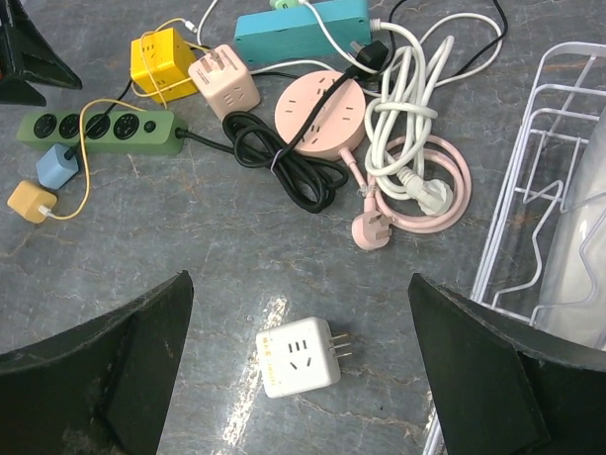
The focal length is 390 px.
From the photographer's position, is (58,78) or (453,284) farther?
(58,78)

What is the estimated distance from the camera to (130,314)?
0.10 meters

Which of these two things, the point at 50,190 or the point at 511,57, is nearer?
the point at 511,57

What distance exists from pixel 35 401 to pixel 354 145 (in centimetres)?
38.2

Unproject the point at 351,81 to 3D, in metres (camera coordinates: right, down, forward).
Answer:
(0.052, -0.158, 0.418)

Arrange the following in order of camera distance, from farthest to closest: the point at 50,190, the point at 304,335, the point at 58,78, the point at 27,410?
1. the point at 50,190
2. the point at 58,78
3. the point at 304,335
4. the point at 27,410

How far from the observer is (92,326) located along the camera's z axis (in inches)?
3.76

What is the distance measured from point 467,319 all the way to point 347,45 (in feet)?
1.39

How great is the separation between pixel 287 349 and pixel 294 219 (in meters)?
0.15

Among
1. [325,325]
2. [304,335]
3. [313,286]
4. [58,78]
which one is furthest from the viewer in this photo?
[58,78]

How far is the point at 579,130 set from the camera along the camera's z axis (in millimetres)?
370

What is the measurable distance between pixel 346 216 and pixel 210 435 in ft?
0.84

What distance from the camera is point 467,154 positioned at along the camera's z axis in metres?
0.39

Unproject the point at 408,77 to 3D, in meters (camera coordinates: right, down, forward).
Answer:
(0.117, -0.166, 0.426)

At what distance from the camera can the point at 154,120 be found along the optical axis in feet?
1.55

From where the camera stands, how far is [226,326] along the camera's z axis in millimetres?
404

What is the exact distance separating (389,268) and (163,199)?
0.925 feet

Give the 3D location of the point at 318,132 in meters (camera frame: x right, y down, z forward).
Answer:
(0.017, -0.101, 0.409)

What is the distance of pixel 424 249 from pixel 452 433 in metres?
0.28

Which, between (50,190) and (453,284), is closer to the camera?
(453,284)

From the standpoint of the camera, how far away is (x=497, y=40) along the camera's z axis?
0.41 meters

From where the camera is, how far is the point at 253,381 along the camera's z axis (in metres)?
0.38

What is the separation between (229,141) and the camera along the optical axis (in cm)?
47.1
